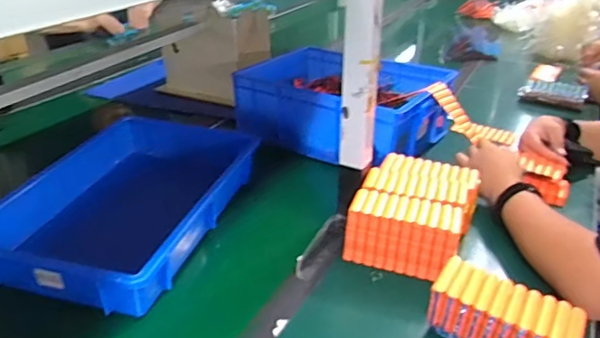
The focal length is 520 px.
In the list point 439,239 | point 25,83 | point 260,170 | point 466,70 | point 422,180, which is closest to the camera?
point 439,239

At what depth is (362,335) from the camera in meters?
0.700

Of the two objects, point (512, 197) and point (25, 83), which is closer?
point (512, 197)

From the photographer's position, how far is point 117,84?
1403 millimetres

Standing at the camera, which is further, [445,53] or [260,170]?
[445,53]

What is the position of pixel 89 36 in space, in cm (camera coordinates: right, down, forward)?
(-80.5, -50.5, 196.9)

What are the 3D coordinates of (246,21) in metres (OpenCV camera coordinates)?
(-0.141, -0.387, 1.353)

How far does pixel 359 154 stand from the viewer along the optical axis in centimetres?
80.8

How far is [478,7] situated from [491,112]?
1.647 ft

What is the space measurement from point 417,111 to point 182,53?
2.199 ft

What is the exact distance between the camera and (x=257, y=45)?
1.376m

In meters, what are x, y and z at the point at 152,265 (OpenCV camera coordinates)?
(-0.188, 0.123, 0.658)

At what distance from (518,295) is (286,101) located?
62.5cm

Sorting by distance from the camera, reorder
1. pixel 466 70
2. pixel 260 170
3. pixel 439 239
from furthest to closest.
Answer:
pixel 466 70, pixel 260 170, pixel 439 239

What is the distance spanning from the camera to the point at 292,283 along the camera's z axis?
72.2 centimetres

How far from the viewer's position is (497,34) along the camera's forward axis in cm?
213.4

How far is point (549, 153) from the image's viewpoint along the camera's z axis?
0.975 meters

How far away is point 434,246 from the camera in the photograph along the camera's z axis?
2.368 ft

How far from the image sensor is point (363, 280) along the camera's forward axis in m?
0.739

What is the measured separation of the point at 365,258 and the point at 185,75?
812mm

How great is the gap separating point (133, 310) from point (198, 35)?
82.1cm

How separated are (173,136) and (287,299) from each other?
51.9cm
